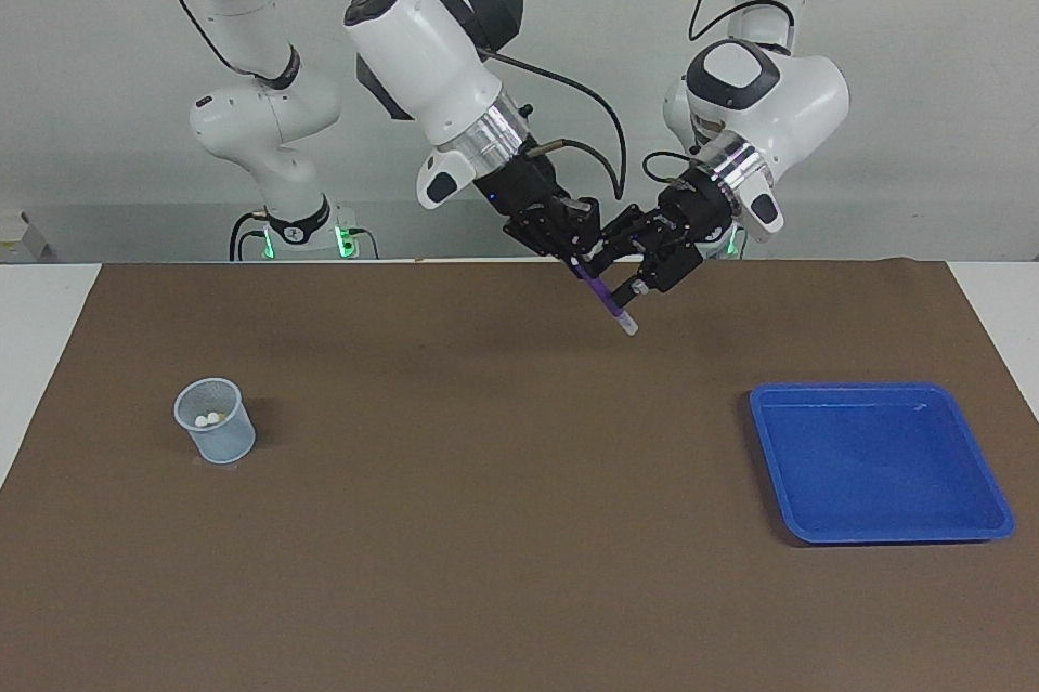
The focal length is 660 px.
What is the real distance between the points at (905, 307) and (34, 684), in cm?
144.5
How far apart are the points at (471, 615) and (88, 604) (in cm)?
49.9
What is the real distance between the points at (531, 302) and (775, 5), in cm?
56.2
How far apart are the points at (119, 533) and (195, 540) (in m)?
0.107
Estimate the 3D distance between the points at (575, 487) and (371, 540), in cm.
30.2
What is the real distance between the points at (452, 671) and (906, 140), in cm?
183.2
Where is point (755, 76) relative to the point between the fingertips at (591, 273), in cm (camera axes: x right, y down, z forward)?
17.5, -20.9, -3.8
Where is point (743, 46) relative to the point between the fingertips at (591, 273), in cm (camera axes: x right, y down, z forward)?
16.8, -25.0, -2.4
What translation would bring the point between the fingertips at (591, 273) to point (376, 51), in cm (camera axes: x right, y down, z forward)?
-20.6, -15.1, -20.5
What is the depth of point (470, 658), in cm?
83.7
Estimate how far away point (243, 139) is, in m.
1.103
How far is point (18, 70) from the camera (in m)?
1.546
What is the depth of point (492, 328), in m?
1.147
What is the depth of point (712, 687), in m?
0.821
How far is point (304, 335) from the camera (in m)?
1.133
